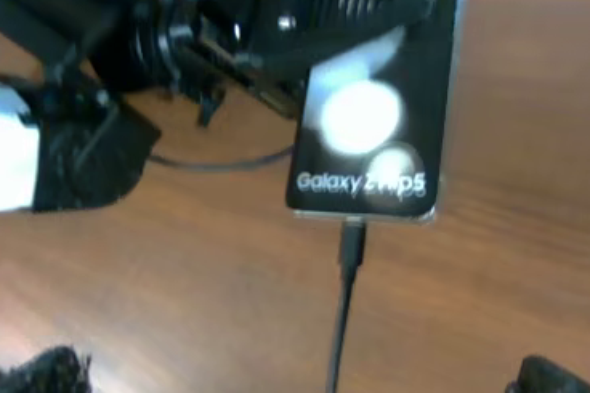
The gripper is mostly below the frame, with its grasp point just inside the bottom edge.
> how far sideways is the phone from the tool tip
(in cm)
Right 2.5 cm.
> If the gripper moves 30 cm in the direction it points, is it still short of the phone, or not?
No.
